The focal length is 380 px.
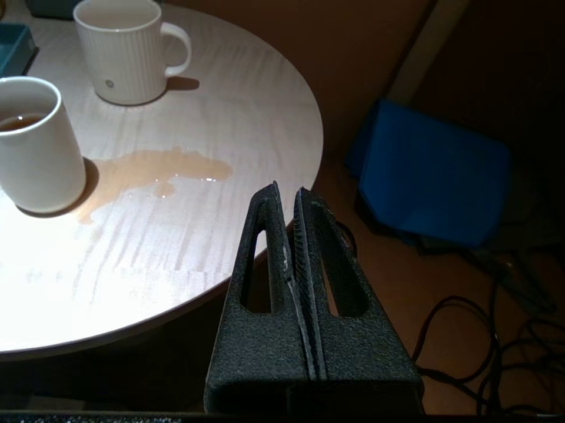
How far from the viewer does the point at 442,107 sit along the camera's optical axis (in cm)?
81.2

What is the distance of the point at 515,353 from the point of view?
63.6 centimetres

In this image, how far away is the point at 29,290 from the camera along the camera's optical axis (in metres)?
0.288

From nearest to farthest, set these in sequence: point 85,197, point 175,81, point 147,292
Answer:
point 147,292
point 85,197
point 175,81

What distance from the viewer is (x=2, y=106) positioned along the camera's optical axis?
0.302 m

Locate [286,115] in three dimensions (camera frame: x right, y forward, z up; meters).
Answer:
(0.003, 0.472, 0.120)

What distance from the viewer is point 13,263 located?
30.1 centimetres

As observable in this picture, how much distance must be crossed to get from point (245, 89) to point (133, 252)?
277 millimetres

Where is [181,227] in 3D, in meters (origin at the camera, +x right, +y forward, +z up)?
(-0.096, 0.350, -0.015)

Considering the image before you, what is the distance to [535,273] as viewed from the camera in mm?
726

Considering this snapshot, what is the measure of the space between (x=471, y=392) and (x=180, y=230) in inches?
20.67

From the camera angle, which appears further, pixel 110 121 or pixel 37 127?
pixel 110 121

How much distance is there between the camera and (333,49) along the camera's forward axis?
74.5cm

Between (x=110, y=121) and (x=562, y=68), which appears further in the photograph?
(x=562, y=68)

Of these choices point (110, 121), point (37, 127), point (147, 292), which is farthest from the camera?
point (110, 121)

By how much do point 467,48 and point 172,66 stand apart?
55.5cm

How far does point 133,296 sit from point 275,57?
413mm

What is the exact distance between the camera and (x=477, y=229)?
0.730m

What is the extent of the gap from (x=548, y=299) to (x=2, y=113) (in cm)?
84.4

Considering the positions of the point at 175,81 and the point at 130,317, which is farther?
the point at 175,81

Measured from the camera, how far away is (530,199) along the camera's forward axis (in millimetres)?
773

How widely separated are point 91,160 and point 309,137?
245mm

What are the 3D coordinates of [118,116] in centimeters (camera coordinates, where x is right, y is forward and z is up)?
(-19.6, 43.6, 11.3)
